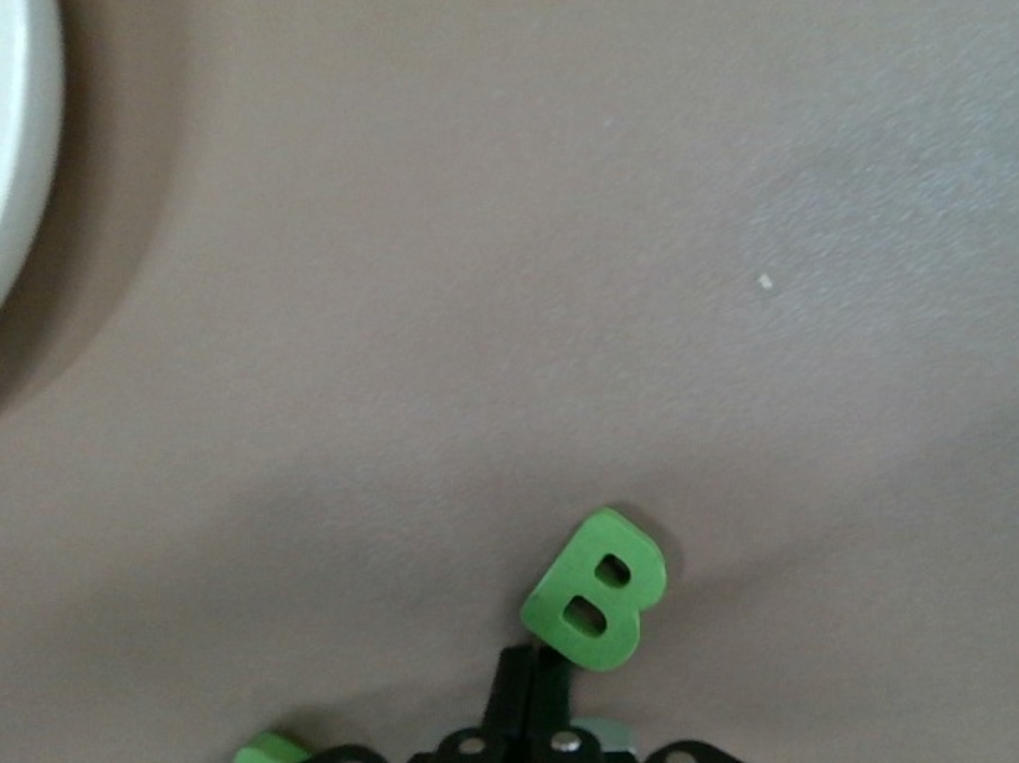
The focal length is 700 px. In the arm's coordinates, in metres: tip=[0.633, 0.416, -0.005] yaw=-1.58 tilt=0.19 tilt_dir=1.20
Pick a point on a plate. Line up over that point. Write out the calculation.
Plate: at (33, 40)
Where the gripper would land: (533, 686)
Gap right in the picture ≈ -0.097 m
Gap up in the picture ≈ 0.144 m
Picture right, in the arm's axes = (cos(yaw), sin(yaw)) = (cos(-1.58), sin(-1.58)) = (-0.009, -1.000)
Picture up, in the arm's axes = (-sin(yaw), cos(yaw)) = (1.000, -0.009)
Move = gap right × picture right + gap up × picture up = -0.097 × (-0.009, -1.000) + 0.144 × (1.000, -0.009) = (0.145, 0.096) m
New position = tip + move = (0.633, 0.416) + (0.145, 0.096) = (0.778, 0.512) m
Distance to move = √(0.145² + 0.096²) = 0.174 m
Lined up before the move (within 0.02 m)? 0.174 ≥ 0.02, so no
